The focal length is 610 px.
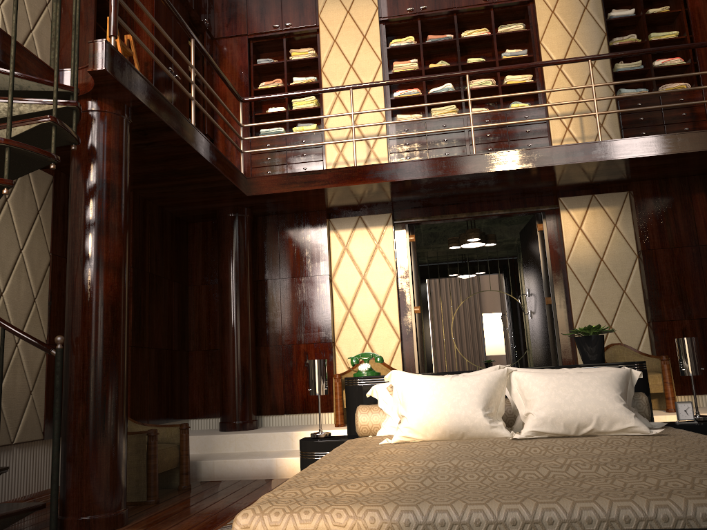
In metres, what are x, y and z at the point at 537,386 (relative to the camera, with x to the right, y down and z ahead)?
(0.74, 0.49, 2.47)

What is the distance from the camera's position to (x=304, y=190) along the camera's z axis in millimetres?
5068

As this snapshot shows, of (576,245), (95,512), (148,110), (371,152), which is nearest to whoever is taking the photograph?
(95,512)

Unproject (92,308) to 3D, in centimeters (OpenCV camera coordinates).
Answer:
(-131, 22, 307)

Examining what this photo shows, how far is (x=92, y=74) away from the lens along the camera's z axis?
3032mm

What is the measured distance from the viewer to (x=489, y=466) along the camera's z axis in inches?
68.5

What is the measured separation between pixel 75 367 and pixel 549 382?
2.23 meters

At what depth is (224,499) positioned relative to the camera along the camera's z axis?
140 inches

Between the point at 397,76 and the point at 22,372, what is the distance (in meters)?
4.27

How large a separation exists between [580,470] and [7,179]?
7.57 feet

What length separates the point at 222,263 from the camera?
5.36m

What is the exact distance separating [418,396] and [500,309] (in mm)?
4974

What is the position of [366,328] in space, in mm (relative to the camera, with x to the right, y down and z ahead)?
(115, 576, 5524)

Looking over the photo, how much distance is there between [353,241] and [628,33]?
3.42 metres

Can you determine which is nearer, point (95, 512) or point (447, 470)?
point (447, 470)

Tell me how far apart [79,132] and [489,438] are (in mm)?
2578

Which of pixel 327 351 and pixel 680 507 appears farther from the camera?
pixel 327 351

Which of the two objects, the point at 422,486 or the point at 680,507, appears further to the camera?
the point at 422,486

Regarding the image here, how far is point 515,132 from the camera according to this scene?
570cm

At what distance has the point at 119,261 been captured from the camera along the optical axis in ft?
10.5

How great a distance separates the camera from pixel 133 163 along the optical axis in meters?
4.26

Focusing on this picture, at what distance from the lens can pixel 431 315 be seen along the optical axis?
737cm

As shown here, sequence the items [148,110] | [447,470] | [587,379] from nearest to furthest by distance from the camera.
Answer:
1. [447,470]
2. [587,379]
3. [148,110]
